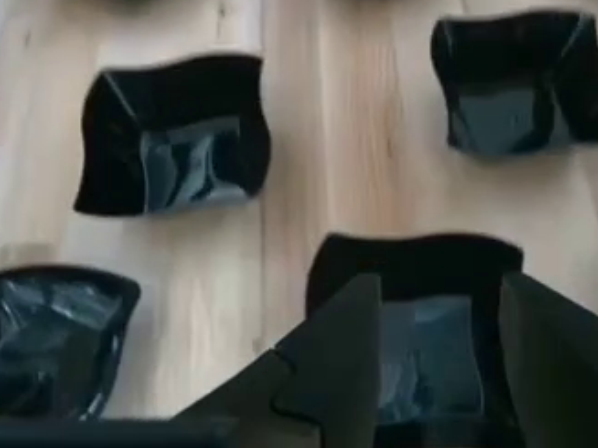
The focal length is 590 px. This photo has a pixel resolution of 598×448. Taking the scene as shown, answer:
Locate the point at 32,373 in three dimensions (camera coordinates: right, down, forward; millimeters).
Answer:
(-107, 61, 262)

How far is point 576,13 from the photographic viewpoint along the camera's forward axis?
0.935ft

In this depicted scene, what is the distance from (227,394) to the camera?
0.217 ft

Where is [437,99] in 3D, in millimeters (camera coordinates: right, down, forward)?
(77, -69, 319)

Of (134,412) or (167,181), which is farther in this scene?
(167,181)

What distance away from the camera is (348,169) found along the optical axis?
0.31 meters

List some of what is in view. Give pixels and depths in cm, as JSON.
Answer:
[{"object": "square plate", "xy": [423, 346], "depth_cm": 25.6}]

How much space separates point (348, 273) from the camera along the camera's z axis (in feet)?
0.85

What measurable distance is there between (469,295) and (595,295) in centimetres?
6.0

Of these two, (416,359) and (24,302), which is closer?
(416,359)

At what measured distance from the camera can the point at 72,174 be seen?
332 millimetres

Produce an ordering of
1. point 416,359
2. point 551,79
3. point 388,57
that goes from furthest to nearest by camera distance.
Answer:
point 388,57, point 551,79, point 416,359

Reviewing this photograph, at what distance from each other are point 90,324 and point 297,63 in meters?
0.18

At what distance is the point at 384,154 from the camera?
1.013ft

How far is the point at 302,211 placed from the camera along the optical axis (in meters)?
0.30

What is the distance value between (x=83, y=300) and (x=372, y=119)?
0.544 feet

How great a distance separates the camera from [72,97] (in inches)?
14.08

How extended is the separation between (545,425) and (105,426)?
65mm
